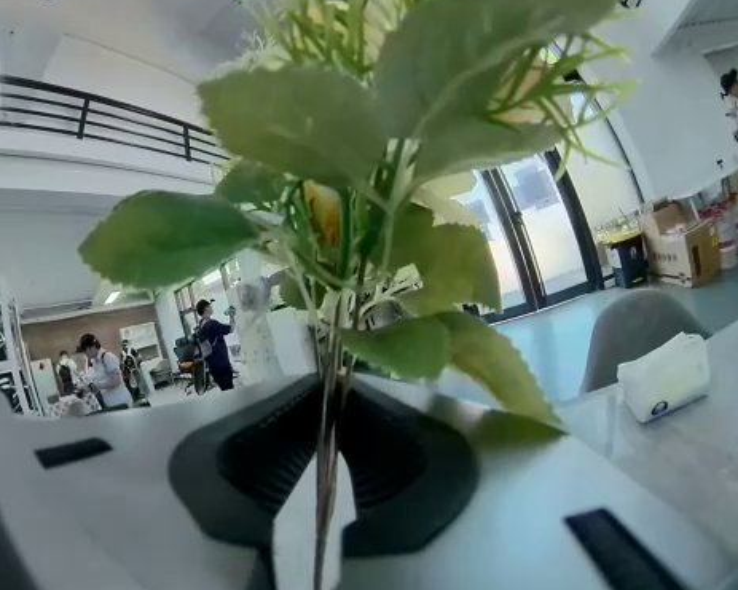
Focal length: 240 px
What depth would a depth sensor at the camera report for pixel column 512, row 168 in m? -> Approximately 2.50 m
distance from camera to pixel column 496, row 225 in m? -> Approximately 2.71 m
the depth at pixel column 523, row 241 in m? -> Approximately 2.63 m
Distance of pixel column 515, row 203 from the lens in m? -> Approximately 2.58 m
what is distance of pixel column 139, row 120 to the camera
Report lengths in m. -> Approximately 1.55 m
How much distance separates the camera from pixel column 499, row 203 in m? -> Approximately 2.64 m
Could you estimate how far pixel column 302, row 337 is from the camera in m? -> Approximately 3.05 m
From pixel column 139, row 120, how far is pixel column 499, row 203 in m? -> Approximately 4.49 m
